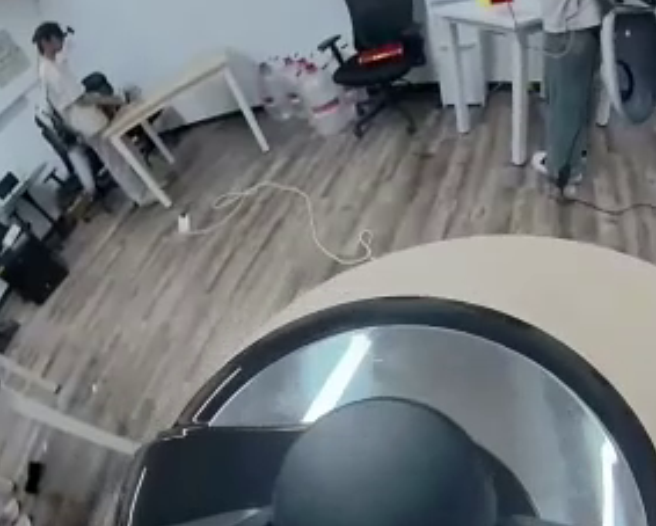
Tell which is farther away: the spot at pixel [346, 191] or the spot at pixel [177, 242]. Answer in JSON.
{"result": "spot at pixel [177, 242]"}
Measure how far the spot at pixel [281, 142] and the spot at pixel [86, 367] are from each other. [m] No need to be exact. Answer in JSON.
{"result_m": 2.2}
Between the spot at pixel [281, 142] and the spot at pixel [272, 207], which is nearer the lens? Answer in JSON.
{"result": "spot at pixel [272, 207]"}
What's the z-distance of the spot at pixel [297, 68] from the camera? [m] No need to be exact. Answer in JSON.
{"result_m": 2.7}
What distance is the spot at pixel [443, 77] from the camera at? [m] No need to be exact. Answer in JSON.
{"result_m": 2.4}
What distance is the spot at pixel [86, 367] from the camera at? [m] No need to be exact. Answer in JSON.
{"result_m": 2.0}
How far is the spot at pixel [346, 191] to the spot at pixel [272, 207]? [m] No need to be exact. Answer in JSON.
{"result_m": 0.5}
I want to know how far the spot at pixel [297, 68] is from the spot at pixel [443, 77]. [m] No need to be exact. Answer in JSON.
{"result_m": 1.1}
